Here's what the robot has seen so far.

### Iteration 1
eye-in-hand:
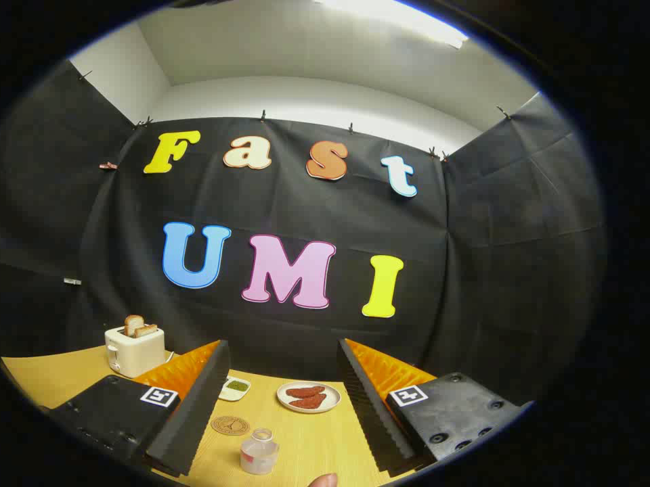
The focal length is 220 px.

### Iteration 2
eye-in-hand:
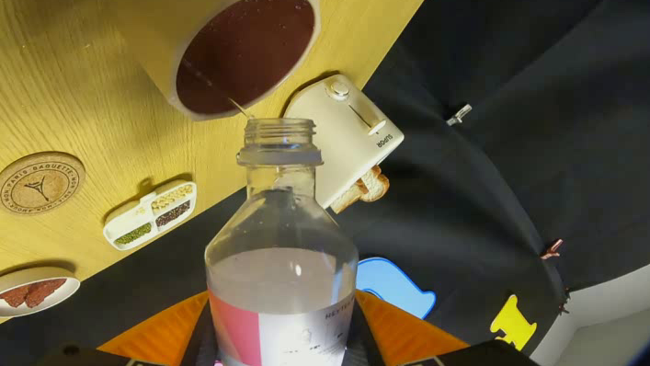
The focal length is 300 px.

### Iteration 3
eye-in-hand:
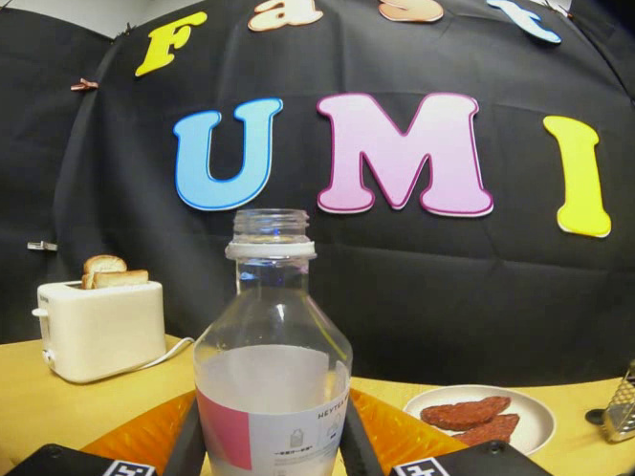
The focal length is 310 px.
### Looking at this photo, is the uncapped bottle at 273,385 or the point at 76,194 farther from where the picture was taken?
The point at 76,194.

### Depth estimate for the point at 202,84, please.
Around 0.73 m.

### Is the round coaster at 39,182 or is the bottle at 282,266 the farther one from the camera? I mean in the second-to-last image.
The round coaster.

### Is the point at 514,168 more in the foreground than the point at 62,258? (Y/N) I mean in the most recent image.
Y.

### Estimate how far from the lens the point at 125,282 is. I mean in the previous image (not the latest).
Around 0.52 m.

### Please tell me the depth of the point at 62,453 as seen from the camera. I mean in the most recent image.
Around 0.05 m.

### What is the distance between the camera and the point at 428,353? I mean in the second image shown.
Around 0.08 m.

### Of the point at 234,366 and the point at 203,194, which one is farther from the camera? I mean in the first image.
The point at 203,194.

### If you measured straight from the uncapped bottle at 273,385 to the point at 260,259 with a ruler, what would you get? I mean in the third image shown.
Around 0.05 m.

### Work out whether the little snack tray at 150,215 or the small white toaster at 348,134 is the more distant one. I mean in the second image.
The small white toaster.

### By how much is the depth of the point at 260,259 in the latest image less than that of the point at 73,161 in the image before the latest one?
0.08 m.

